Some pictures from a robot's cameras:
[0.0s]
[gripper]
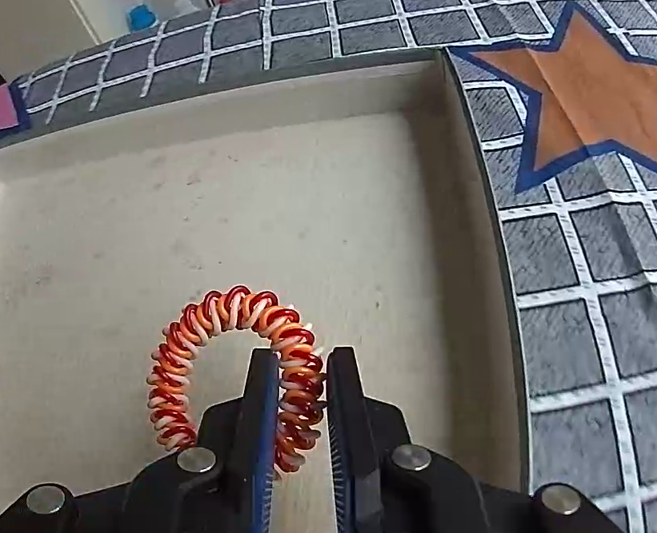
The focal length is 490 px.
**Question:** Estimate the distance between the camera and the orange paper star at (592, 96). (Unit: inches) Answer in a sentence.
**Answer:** I'd estimate 8.4 in.

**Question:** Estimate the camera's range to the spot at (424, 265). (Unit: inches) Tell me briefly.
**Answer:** Close to 7.4 in.

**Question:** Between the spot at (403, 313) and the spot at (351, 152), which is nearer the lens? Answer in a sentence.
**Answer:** It looks like the spot at (403, 313) is nearer.

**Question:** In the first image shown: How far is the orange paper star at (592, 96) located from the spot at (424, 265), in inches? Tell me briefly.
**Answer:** Approximately 5.2 in.

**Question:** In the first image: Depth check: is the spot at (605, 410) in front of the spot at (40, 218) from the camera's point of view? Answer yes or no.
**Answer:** yes

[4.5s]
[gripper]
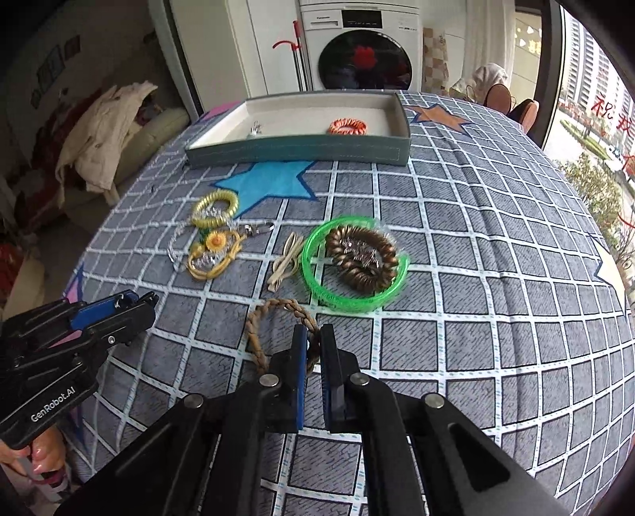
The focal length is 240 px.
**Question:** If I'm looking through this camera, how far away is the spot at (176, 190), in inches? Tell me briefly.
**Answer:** Close to 11.0 in.

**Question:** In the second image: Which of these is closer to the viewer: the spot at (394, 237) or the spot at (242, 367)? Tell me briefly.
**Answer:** Should be the spot at (242, 367).

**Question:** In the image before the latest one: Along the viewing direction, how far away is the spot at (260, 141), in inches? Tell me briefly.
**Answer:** Roughly 9.4 in.

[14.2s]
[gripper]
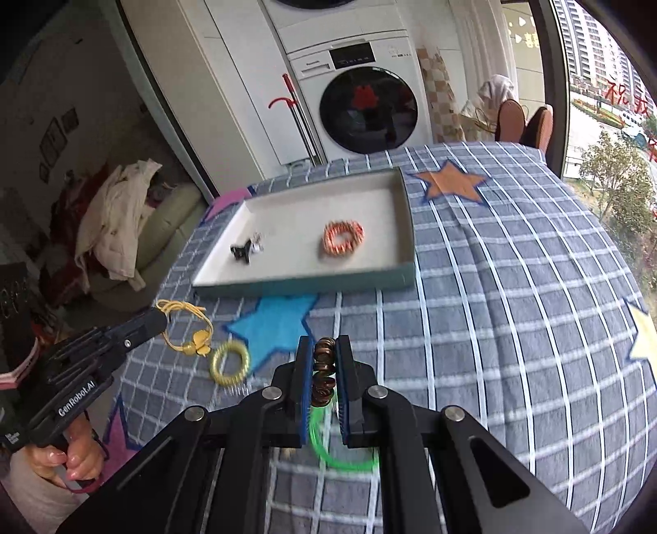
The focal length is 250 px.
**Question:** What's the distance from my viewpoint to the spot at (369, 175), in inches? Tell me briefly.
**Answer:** Estimated at 14.6 in.

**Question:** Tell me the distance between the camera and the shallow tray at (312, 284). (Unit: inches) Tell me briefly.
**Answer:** 10.5 in or so.

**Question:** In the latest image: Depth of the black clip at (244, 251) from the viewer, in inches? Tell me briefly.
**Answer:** About 14.0 in from the camera.

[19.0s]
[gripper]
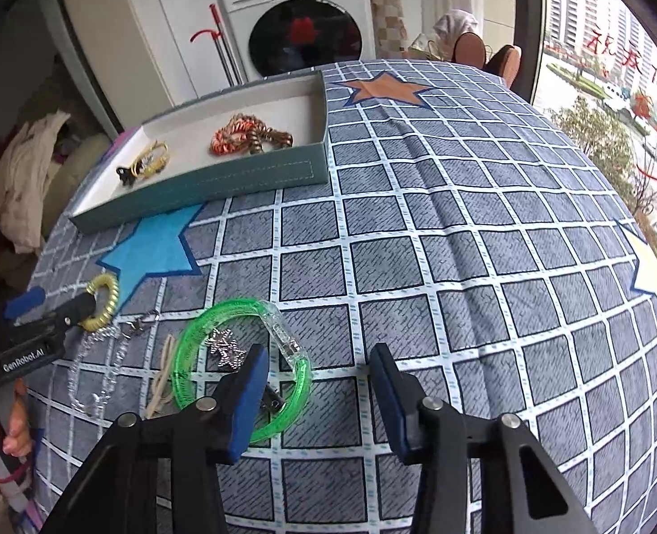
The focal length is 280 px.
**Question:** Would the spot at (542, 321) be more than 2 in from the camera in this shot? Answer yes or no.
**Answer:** yes

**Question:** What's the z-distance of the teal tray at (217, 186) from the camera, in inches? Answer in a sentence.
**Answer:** It's about 7.8 in away.

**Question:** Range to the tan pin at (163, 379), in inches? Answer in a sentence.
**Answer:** The camera is 5.0 in from the tan pin at (163, 379).

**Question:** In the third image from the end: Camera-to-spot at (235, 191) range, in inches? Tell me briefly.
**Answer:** 9.9 in or so.

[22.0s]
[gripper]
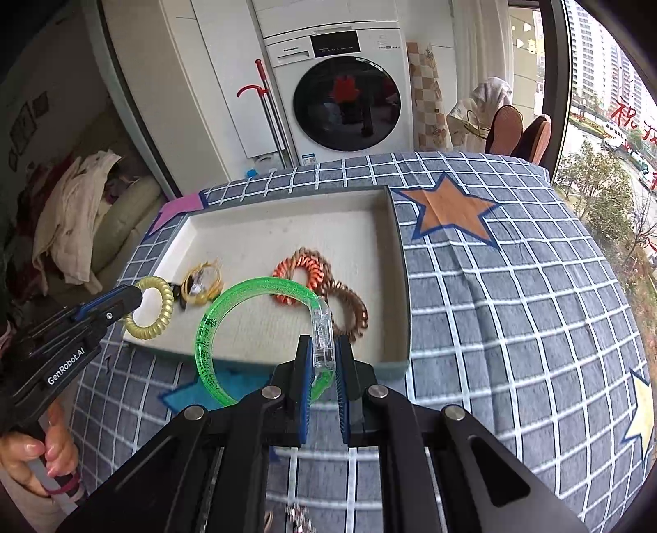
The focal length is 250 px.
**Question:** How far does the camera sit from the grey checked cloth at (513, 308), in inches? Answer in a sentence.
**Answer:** It's about 7.2 in away.

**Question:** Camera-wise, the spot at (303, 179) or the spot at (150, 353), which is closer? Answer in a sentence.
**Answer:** The spot at (150, 353) is nearer the lens.

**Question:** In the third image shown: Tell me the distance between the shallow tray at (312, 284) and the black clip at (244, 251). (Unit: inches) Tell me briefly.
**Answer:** About 5.7 in.

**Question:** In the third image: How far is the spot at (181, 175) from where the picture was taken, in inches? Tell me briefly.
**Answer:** Around 44.3 in.

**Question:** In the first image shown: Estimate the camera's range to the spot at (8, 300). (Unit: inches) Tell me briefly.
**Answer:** About 8.8 in from the camera.

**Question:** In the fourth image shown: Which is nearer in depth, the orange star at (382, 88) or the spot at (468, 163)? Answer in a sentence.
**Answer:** Pretty sure it's the spot at (468, 163).

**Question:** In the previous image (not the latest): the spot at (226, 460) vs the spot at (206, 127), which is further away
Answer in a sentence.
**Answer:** The more distant is the spot at (206, 127).

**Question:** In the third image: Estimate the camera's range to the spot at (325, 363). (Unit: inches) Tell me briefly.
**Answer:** 4.5 in, roughly.

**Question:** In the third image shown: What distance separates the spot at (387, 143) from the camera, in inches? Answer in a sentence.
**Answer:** The camera is 45.6 in from the spot at (387, 143).

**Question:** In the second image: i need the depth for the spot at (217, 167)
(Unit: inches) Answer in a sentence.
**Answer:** That's 11.5 in.

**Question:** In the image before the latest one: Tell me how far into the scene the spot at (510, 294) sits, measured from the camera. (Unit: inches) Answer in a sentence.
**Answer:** The camera is 5.3 in from the spot at (510, 294).

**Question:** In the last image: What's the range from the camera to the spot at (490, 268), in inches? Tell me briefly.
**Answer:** Estimated at 8.5 in.

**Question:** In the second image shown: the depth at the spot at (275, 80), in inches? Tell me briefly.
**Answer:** Depth: 41.6 in.

